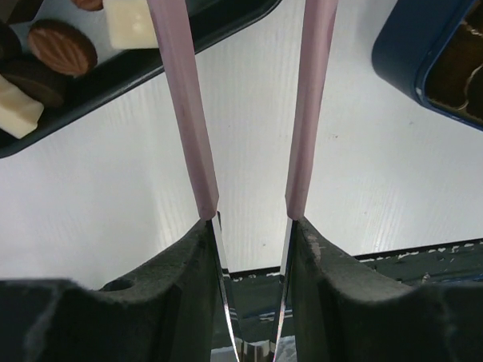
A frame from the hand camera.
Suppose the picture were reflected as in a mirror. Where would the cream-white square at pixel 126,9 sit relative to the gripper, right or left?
right
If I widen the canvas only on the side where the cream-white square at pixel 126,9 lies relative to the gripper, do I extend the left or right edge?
left
